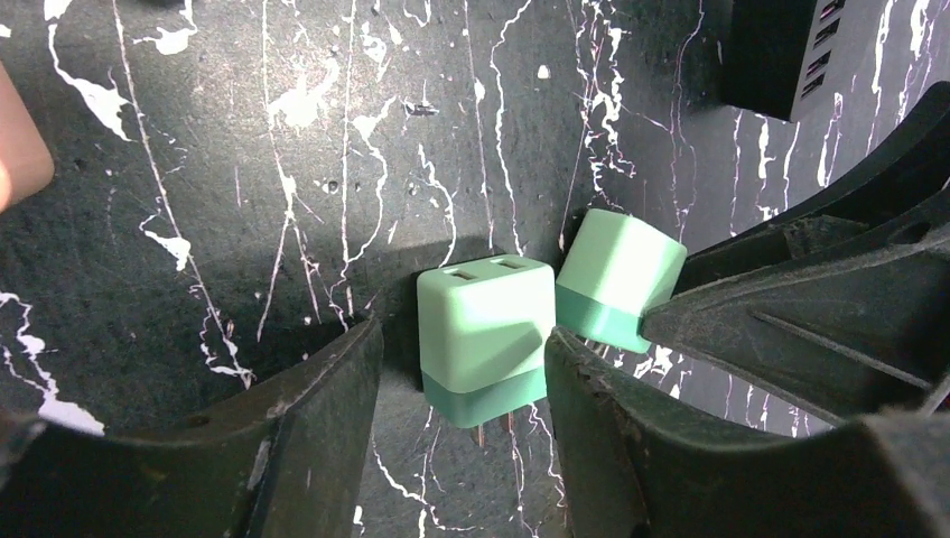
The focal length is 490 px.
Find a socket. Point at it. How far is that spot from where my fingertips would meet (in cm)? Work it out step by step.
Where the fingertips would meet: pixel (458, 331), depth ≈ 14.9 cm
Socket: pixel (800, 42), depth ≈ 17.6 cm
Forward = object depth - fingertip depth = 17.6 - 14.9 = 2.7 cm
Right of the fingertips ≈ 12.6 cm
Down from the fingertips ≈ -10.3 cm
Total distance = √(forward² + right² + down²) = √(2.7² + 12.6² + (-10.3)²) = 16.5 cm
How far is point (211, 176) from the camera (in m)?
0.12
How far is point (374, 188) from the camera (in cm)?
14.0
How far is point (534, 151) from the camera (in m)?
0.17
